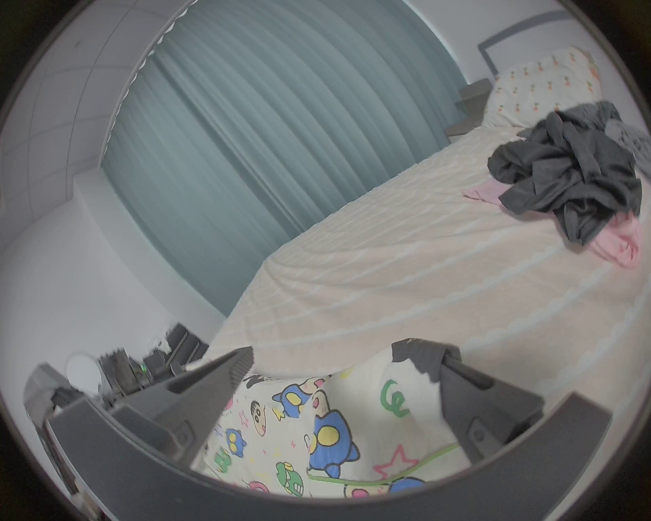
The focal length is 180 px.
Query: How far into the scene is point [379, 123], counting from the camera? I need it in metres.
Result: The camera is 0.922m from point [379, 123].
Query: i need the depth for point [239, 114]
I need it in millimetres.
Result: 928mm, roughly.
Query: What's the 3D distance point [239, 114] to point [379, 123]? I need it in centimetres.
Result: roughly 97.1cm
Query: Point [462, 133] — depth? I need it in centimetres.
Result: Approximately 78.1cm.
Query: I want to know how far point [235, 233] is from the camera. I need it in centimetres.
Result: About 143.8cm.
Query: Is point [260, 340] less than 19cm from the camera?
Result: No.
